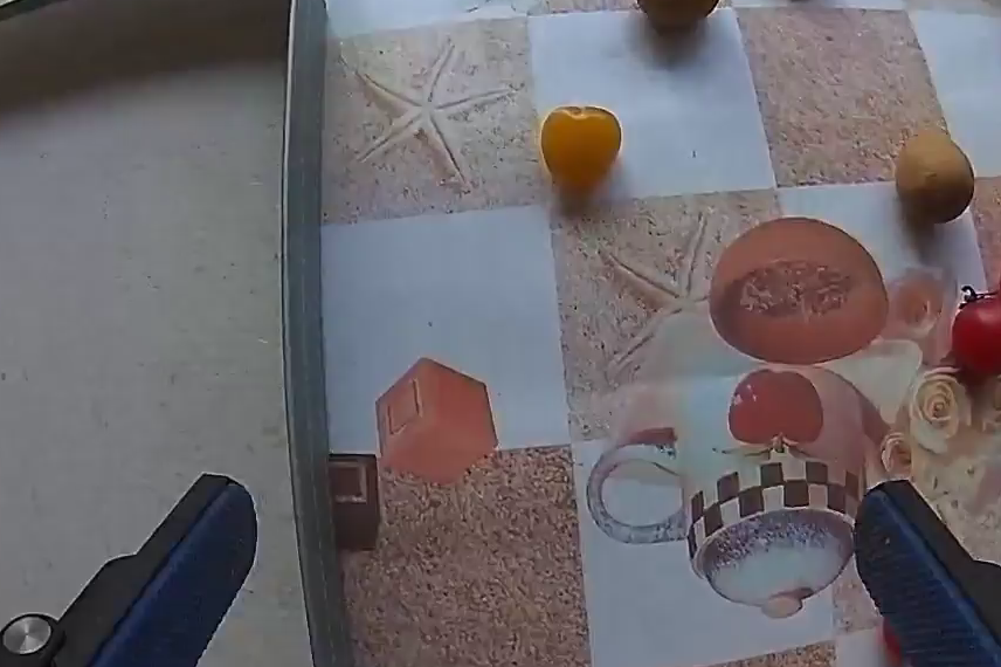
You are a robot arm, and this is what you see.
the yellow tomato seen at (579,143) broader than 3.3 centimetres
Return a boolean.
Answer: false
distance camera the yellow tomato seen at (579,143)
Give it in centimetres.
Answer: roughly 18.5 centimetres
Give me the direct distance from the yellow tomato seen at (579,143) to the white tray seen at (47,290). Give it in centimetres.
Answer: roughly 16.7 centimetres
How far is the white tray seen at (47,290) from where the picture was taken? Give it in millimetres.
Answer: roughly 183 millimetres
